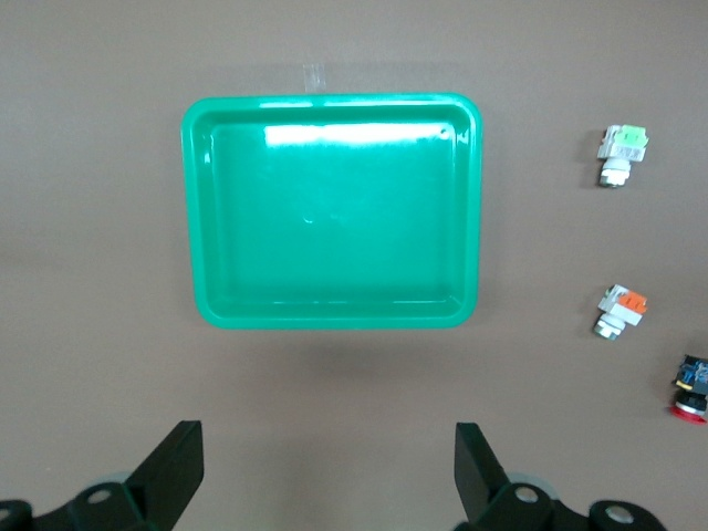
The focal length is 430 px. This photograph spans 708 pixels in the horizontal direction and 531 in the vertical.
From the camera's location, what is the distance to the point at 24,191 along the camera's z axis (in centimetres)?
52.7

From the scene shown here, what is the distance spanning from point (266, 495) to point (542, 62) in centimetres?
67.2

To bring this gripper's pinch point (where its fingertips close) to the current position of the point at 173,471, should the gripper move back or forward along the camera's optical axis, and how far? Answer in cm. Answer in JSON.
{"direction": "back", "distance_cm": 3.8}

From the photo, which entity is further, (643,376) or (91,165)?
(643,376)

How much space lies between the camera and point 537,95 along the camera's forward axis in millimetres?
486

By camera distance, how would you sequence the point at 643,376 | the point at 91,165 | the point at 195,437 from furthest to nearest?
the point at 643,376, the point at 91,165, the point at 195,437

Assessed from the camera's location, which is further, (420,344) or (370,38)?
(420,344)

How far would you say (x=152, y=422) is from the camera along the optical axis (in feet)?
1.96

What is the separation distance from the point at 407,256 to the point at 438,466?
1.001ft

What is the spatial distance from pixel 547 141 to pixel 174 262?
478 millimetres

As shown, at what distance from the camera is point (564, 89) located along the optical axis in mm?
483

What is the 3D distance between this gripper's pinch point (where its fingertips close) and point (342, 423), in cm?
45.2

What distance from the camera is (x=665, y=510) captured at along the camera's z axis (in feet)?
1.98

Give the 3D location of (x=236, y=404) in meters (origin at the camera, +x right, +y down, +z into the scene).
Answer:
(-0.167, 0.184, 0.588)

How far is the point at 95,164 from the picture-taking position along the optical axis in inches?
20.35

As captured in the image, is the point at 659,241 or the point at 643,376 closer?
the point at 659,241

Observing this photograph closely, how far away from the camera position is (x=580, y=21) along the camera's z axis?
1.534ft

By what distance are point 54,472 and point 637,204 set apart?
873mm

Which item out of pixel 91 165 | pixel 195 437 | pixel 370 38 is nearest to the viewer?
pixel 195 437

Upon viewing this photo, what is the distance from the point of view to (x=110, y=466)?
2.023 ft

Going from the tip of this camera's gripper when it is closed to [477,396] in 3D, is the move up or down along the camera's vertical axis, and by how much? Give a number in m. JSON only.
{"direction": "down", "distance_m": 0.108}

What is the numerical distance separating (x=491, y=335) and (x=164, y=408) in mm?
457

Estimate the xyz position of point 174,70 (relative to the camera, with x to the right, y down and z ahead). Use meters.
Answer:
(-0.211, -0.230, 0.490)

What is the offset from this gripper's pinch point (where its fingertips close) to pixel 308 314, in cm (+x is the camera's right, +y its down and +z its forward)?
(-5.0, -0.8, 35.9)

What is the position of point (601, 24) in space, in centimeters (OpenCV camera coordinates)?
(26.8, -27.0, 46.8)

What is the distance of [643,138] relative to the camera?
1.582ft

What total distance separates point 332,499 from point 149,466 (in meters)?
0.57
